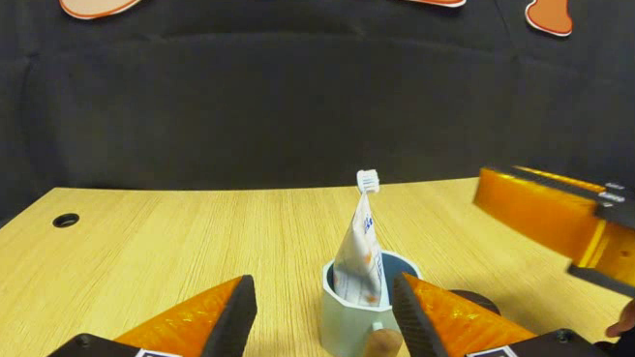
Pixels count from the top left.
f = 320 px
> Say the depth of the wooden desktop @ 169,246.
Approx. 0.405 m
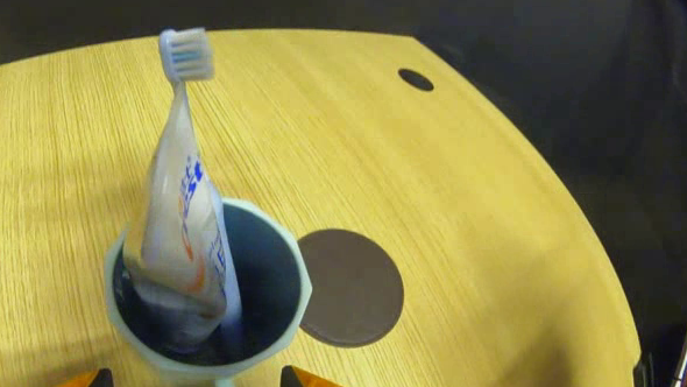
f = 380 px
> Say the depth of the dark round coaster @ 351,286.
Approx. 0.267 m
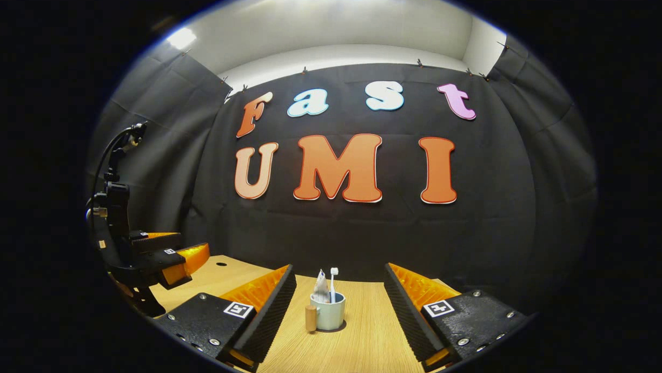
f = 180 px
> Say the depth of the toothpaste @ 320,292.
Approx. 0.290 m
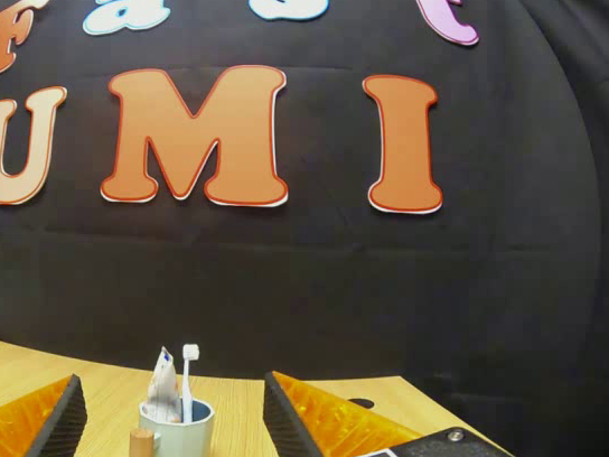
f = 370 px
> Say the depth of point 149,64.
Approx. 0.632 m
